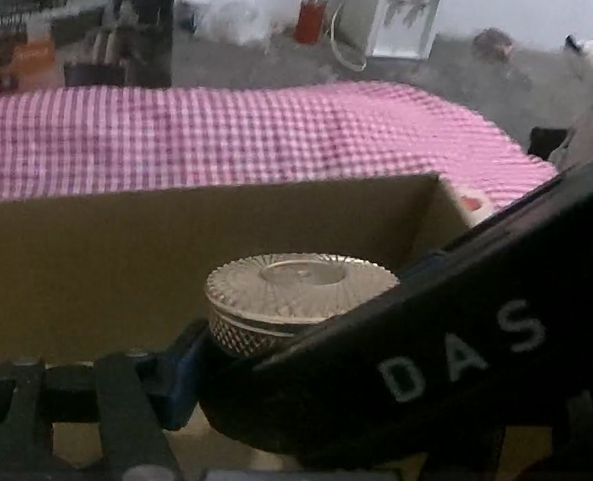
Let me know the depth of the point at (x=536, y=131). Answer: 75.7 centimetres.
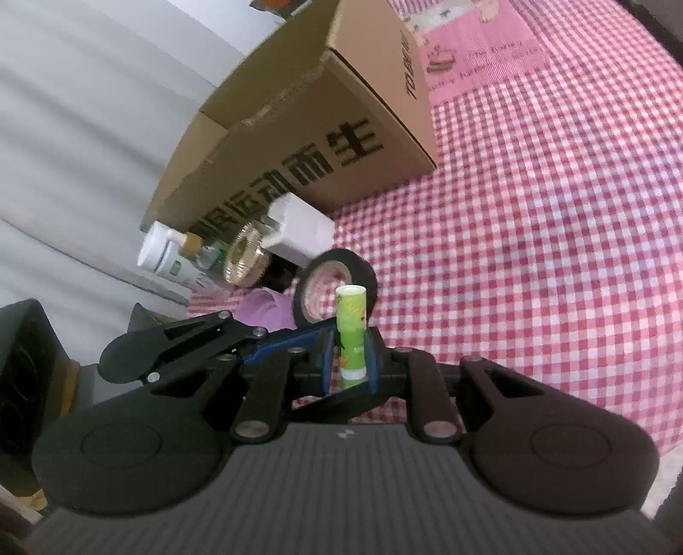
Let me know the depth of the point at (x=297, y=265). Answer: 28.0 centimetres.
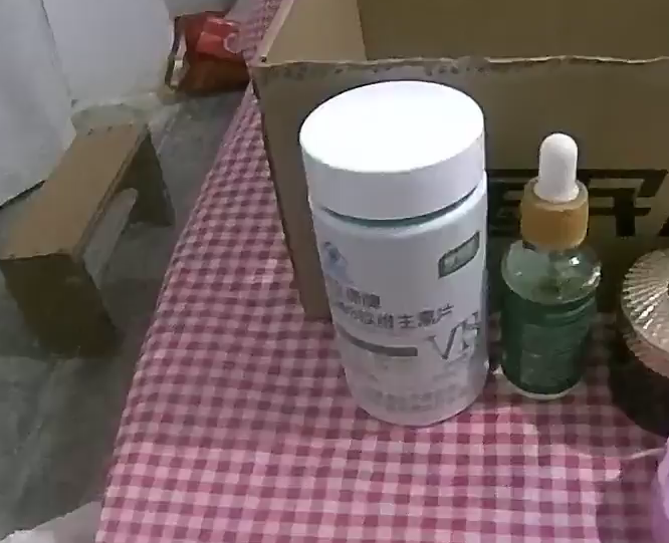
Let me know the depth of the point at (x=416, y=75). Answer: 22.8 centimetres.
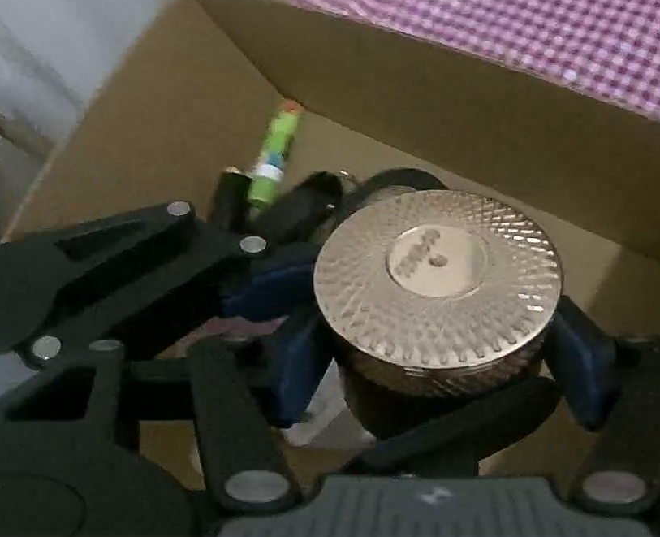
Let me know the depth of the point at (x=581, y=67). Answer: 28.5 centimetres.
